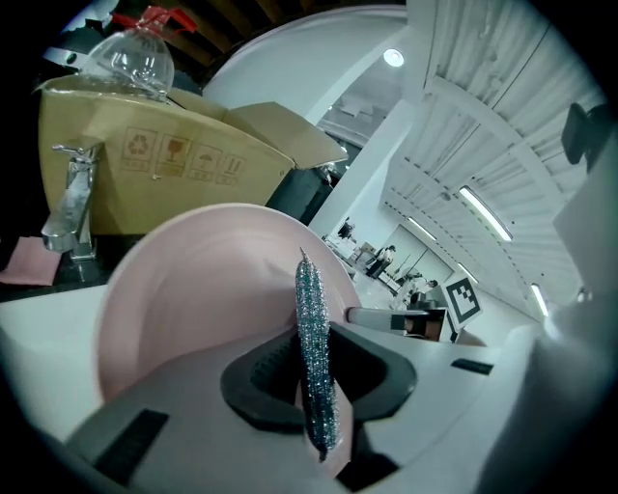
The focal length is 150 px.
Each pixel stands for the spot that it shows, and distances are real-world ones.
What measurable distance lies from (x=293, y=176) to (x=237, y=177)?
0.687 m

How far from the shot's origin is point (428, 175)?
2216 millimetres

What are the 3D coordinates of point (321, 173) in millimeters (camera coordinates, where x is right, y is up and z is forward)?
(78, 595, 1055)

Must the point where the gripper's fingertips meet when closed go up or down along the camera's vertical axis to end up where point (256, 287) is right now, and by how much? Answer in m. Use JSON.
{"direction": "up", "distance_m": 0.024}

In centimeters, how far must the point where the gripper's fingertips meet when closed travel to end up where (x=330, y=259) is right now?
9.0

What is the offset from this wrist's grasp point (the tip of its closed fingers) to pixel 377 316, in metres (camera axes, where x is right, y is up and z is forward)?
(0.078, -0.035, 0.061)

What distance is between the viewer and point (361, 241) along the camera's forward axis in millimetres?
5354

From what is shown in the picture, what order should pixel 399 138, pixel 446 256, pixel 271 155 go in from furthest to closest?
pixel 446 256 > pixel 399 138 > pixel 271 155

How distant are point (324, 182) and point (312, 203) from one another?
0.897ft

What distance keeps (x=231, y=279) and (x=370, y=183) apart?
1.548 metres

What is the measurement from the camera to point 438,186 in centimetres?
222.5

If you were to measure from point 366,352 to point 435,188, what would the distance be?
3688mm

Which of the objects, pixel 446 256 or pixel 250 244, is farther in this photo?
pixel 446 256

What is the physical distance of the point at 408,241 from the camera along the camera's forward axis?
466.8 cm

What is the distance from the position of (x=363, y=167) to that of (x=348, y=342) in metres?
1.525

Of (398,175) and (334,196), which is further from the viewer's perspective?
(398,175)

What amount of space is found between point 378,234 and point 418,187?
2435mm

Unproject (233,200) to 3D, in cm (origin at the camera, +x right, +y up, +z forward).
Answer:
(-19.7, 12.5, 33.3)

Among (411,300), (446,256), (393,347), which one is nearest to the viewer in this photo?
(393,347)

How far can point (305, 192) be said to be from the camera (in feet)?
3.670

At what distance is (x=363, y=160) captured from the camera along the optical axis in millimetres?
1241

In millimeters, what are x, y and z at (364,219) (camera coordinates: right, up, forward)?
(1985, 1113, 5163)

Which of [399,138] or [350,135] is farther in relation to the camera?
[350,135]

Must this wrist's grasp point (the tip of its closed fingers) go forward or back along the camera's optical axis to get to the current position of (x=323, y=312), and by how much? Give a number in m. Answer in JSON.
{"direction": "back", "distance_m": 0.019}

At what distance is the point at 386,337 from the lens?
74mm

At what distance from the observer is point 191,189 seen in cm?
23.2

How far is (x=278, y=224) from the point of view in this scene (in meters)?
0.129
